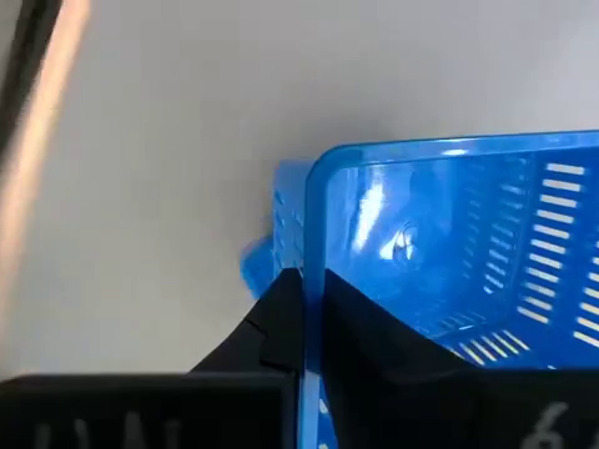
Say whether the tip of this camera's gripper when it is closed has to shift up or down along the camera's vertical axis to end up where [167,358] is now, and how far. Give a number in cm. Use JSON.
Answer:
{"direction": "down", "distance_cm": 8.6}

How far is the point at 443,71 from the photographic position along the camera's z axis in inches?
10.89

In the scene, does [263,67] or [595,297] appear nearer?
[595,297]

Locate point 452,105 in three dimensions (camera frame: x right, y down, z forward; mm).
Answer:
(105, -82, 283)

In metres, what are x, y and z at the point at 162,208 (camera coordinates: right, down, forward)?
(-0.096, -0.011, 0.278)

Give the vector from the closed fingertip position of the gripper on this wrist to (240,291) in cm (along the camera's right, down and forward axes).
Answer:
(-4.9, 3.2, 19.0)

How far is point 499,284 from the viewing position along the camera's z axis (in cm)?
22.9

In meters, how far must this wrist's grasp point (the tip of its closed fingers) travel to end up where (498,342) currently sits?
0.148

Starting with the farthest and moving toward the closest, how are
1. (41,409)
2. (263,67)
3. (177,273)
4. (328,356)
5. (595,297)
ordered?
(177,273) → (263,67) → (595,297) → (328,356) → (41,409)

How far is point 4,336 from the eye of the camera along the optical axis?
28.8 centimetres

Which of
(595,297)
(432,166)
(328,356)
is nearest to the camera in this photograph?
(328,356)

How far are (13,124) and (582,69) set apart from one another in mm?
386

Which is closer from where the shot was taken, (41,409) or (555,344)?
(41,409)

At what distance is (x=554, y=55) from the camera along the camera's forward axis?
0.282 m

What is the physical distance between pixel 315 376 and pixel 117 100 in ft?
0.772

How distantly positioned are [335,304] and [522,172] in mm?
181

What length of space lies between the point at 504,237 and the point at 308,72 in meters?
0.156

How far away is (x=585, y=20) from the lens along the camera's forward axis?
278 mm

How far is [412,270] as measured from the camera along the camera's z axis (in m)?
0.247

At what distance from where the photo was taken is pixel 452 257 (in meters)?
0.247

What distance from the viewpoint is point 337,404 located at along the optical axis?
0.268 feet

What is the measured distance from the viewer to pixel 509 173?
225 millimetres

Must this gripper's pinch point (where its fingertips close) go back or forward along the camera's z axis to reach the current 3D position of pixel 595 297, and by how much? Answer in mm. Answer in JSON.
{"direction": "forward", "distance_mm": 81}

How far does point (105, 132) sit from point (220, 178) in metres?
0.081

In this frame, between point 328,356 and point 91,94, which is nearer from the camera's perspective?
point 328,356

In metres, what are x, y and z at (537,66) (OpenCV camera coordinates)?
(0.162, -0.108, 0.283)

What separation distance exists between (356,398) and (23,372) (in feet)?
1.073
